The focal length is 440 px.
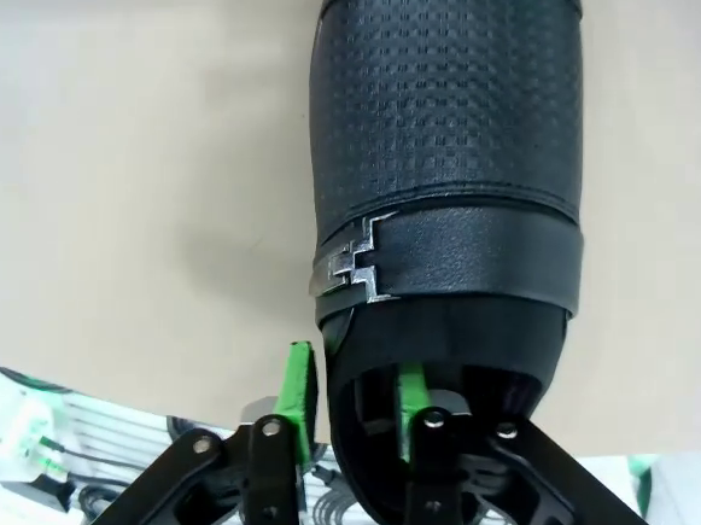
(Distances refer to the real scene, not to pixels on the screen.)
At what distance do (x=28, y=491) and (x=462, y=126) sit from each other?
0.779m

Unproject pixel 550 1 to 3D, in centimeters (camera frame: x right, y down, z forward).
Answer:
(6.2, -8.1, 10.8)

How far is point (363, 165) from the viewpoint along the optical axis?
119 millimetres

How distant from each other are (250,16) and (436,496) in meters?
0.170

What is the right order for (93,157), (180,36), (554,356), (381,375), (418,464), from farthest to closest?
(93,157) > (180,36) > (381,375) > (554,356) > (418,464)

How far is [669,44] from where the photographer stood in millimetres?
144

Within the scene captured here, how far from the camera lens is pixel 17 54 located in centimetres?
15.0

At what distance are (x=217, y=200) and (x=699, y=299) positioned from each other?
27.8 cm

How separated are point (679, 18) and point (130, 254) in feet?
0.955

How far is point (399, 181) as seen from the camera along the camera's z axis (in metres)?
0.112

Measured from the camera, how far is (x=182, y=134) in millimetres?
173

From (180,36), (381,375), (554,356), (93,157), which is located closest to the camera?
(554,356)

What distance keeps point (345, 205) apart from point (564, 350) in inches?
6.75

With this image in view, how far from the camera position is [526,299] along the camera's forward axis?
0.103m

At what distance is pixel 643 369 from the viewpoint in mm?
231

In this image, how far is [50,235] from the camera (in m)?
0.196

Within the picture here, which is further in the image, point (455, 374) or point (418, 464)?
point (455, 374)

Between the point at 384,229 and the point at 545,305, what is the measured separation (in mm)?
47

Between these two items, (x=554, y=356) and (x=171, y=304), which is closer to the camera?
(x=554, y=356)

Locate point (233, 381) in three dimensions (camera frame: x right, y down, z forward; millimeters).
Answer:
(-67, 68, 237)

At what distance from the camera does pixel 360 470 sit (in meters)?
0.136

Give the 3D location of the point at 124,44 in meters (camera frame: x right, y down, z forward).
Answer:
(-0.096, -0.094, 0.153)

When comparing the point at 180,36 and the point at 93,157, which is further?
the point at 93,157
